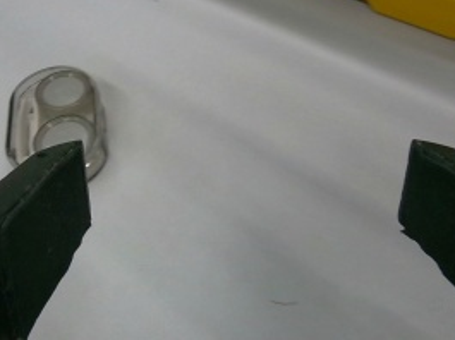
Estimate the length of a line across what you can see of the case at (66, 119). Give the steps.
Physical span ≈ 4.7 cm
Endpoints: (8, 107), (105, 128)
Apparent span = √((105 - 8)² + (128 - 107)²) = 99 px
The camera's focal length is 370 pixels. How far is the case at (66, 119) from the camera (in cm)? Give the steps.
Depth = focal length · physical span / apparent span = 370 · 4.7 / 99 = 17.6 cm
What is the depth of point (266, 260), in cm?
14.3
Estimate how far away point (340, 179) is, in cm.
16.3
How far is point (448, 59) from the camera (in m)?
0.205
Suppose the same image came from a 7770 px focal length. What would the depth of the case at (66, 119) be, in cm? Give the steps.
Depth = focal length · physical span / apparent span = 7770 · 4.7 / 99 = 368.9 cm
